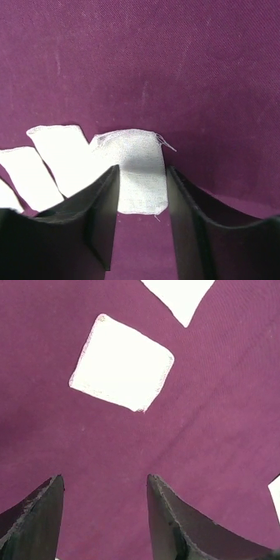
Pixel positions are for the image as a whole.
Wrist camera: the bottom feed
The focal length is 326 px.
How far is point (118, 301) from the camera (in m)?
0.21
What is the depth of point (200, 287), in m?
0.24
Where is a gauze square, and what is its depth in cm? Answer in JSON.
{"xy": [122, 362], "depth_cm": 22.4}
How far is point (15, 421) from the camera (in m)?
0.19
